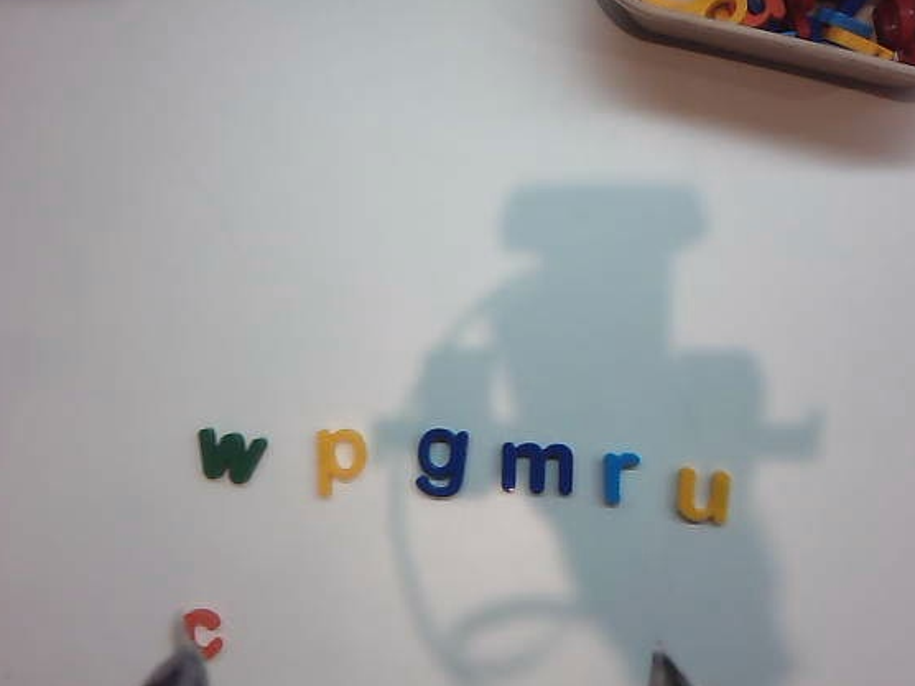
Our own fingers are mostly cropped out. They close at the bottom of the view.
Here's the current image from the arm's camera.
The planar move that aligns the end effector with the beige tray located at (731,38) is 10.3cm right and 3.7cm up.
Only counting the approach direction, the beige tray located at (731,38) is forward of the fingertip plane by 28.2cm.
